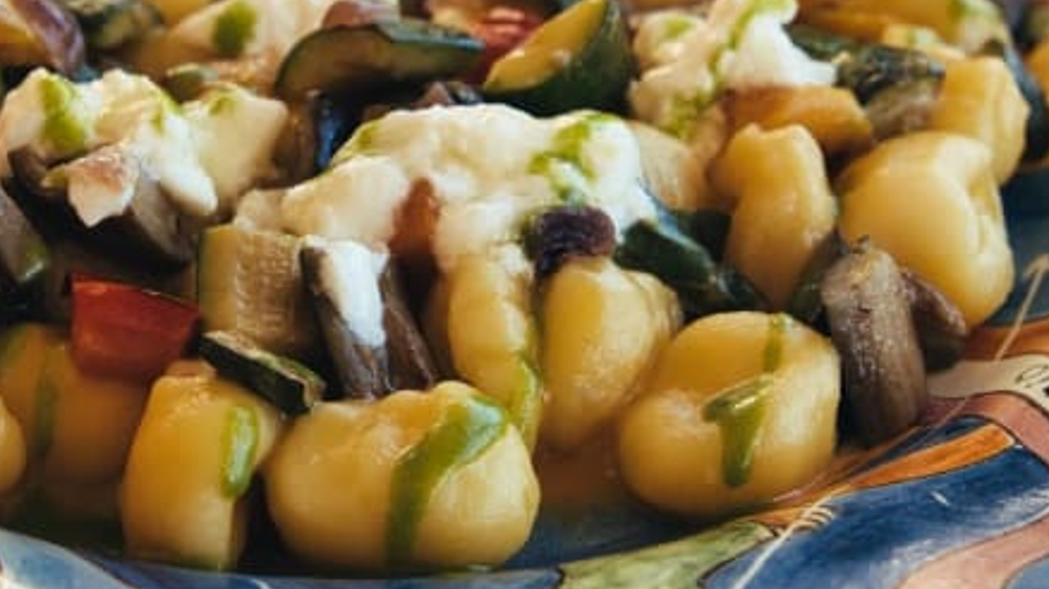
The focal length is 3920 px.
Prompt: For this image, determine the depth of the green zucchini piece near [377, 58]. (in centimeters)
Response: 49.6

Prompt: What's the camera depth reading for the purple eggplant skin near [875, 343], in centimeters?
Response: 46.9

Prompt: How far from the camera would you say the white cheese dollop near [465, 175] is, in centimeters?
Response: 47.6

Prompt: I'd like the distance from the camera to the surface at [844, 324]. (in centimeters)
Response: 46.9

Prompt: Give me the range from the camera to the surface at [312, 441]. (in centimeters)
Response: 45.0

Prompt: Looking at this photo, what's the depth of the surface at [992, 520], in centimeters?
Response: 42.9

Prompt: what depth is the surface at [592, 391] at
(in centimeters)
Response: 46.7

